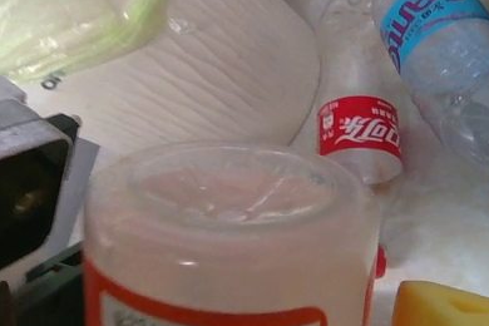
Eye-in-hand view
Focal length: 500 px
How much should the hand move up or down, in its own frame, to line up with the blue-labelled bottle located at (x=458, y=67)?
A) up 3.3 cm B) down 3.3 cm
B) down 3.3 cm
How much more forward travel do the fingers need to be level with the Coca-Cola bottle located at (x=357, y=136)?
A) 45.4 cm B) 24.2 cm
B) 24.2 cm
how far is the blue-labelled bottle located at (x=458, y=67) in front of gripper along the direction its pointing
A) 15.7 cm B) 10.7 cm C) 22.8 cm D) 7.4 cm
C) 22.8 cm
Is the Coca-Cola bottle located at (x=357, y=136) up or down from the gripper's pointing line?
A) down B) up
A) down
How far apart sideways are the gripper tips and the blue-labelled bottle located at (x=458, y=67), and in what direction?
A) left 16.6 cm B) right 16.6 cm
B) right 16.6 cm
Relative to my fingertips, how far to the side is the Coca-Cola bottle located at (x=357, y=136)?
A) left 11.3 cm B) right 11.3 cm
B) right 11.3 cm
